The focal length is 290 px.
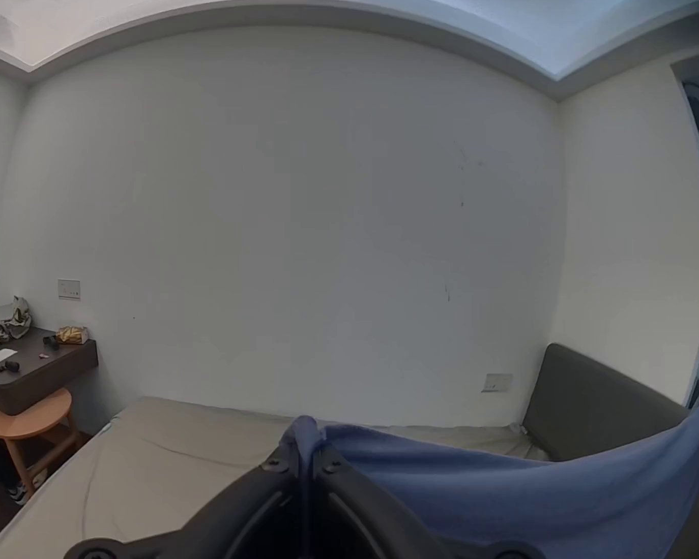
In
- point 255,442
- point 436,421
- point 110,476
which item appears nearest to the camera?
point 110,476

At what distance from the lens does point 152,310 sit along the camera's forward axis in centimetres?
104.5

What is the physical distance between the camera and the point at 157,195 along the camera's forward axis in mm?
1017

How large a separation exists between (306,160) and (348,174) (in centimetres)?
17.2

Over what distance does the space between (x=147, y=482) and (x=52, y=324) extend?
112.0 centimetres

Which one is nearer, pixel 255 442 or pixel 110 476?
pixel 110 476

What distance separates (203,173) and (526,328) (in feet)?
5.277

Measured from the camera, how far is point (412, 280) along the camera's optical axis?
1.167 metres

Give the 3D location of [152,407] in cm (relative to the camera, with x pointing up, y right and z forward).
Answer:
(-54.7, -85.8, 97.7)

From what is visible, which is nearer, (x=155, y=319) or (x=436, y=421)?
(x=155, y=319)

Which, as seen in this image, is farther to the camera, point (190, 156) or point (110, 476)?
point (190, 156)

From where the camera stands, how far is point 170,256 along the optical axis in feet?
3.418

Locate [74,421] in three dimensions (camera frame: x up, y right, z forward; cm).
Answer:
(-56.4, -115.4, 72.4)

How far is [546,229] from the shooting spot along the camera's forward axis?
4.038 feet

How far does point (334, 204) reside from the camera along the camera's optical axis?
111.0 centimetres

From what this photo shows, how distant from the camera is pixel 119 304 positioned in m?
1.021

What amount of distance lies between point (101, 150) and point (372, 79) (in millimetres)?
1289

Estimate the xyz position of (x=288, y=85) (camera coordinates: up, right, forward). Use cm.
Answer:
(84.0, -22.3, 105.3)

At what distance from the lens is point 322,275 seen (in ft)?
3.685

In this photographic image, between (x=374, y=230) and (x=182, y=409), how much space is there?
1.120 metres

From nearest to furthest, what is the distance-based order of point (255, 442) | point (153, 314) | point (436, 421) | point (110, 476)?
point (110, 476), point (255, 442), point (153, 314), point (436, 421)

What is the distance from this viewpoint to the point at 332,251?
3.681 feet

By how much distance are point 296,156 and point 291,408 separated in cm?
105.6
